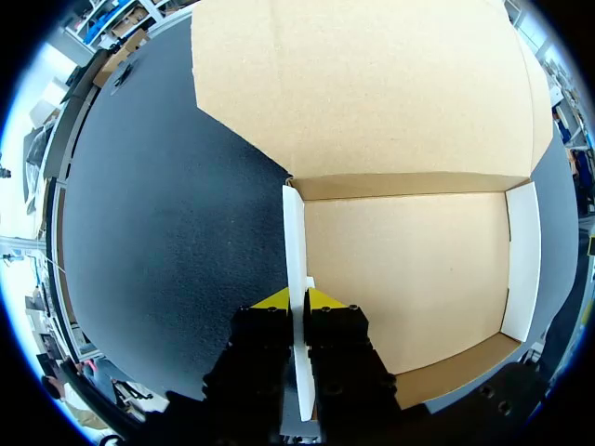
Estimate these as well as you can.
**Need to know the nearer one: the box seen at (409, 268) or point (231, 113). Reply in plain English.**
For the box seen at (409, 268) versus point (231, 113), closer to the camera is point (231, 113).

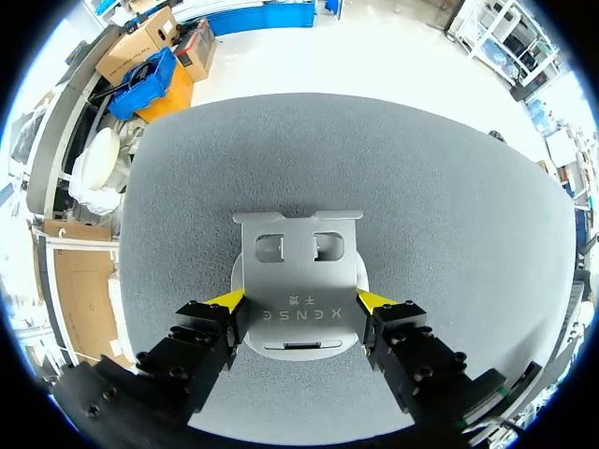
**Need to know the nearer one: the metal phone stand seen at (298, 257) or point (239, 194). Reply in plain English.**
For the metal phone stand seen at (298, 257) versus point (239, 194), closer to the camera is the metal phone stand seen at (298, 257).

